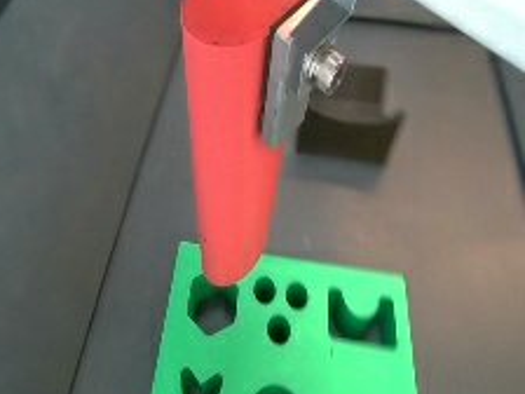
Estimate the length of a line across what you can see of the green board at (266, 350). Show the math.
True size ≈ 22.9 cm
Edges: (160, 350), (411, 350)
Size in pixels = 411 − 160 = 251 px
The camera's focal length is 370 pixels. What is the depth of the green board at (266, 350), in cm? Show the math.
Distance = focal length × true size / size in pixels = 370 × 22.9 / 251 = 33.8 cm
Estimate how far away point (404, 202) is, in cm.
45.5
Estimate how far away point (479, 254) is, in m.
0.42
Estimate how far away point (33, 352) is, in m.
0.36
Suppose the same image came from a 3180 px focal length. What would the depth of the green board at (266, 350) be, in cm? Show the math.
Distance = focal length × true size / size in pixels = 3180 × 22.9 / 251 = 290.1 cm
